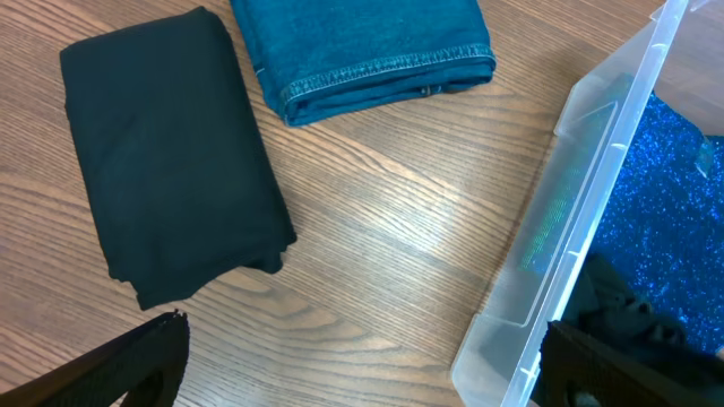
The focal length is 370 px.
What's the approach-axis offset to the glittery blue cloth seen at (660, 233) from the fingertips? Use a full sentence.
The along-axis distance from the fingertips to the glittery blue cloth seen at (660, 233) works out to 222 mm.
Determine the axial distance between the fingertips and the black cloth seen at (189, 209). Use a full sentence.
Along the gripper's pointing direction, the black cloth seen at (189, 209) lies ahead of the fingertips by 196 mm.
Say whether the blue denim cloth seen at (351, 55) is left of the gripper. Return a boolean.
true
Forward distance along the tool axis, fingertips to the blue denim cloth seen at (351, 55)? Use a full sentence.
Counting only the direction the gripper points, the blue denim cloth seen at (351, 55) is ahead of the jaw tips by 262 mm.
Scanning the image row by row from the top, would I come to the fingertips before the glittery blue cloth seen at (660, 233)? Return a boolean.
False.
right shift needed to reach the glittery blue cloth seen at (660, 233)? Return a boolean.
true
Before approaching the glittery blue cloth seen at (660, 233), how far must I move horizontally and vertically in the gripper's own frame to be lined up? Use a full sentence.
To center the glittery blue cloth seen at (660, 233) on the tool axis, the gripper moves 276 mm right and 101 mm down.
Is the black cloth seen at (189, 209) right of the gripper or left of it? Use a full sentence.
In the photo, the black cloth seen at (189, 209) is found to the left of the gripper.
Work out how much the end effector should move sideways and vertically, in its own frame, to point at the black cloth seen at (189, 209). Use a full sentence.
Aligning the claw with the black cloth seen at (189, 209) in the end effector's frame takes 142 mm left and 63 mm down.
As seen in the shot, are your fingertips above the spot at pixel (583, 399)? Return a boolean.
True.
